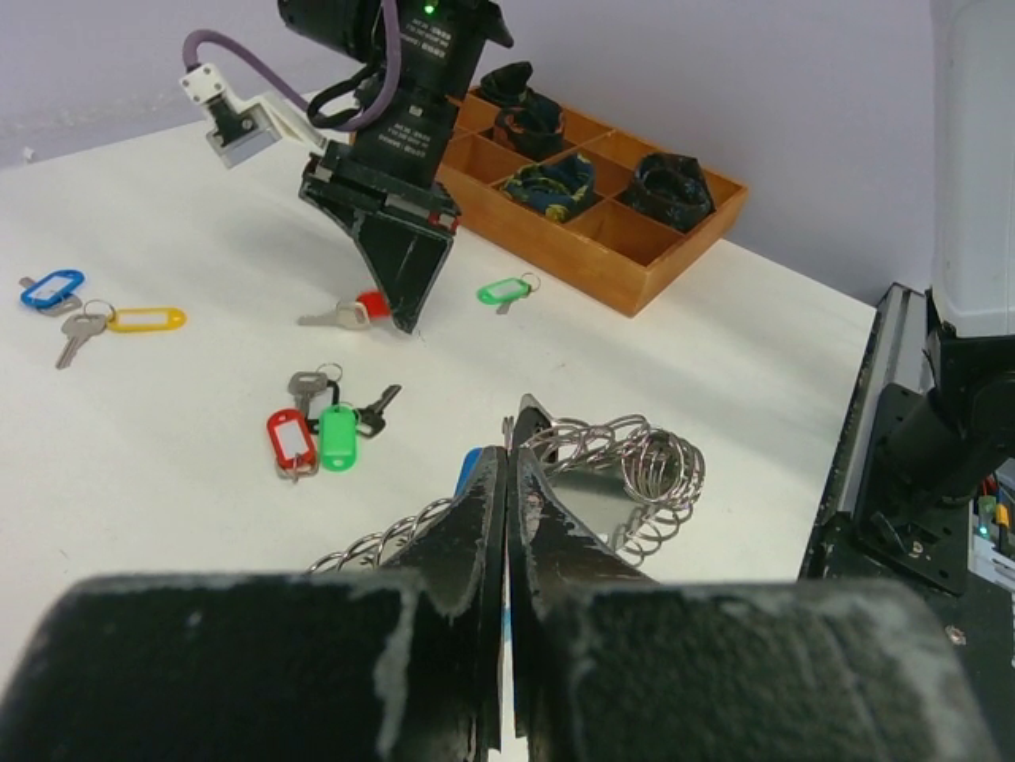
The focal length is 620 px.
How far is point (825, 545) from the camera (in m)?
0.396
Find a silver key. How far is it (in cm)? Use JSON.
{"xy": [80, 326], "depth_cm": 41.4}
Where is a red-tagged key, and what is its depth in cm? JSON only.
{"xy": [291, 437], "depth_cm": 37.4}
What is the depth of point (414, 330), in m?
0.476
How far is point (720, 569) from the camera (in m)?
0.369
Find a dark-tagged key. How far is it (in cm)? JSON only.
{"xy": [371, 424], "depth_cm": 39.8}
